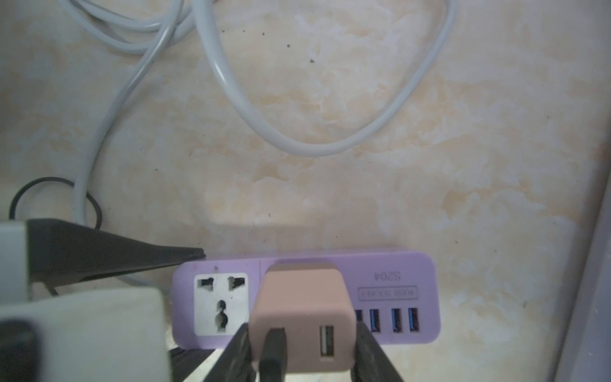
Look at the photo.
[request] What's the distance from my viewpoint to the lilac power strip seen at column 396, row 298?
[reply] about 11.9 centimetres
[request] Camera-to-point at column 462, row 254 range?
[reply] about 15.3 centimetres
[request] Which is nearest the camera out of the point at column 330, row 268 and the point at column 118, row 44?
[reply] the point at column 330, row 268
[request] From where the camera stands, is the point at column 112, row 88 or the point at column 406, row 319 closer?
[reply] the point at column 406, row 319
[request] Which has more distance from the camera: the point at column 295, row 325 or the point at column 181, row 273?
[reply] the point at column 181, row 273
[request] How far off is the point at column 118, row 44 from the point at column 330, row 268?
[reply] about 22.3 centimetres
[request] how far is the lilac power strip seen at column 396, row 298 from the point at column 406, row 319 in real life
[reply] about 1.2 centimetres
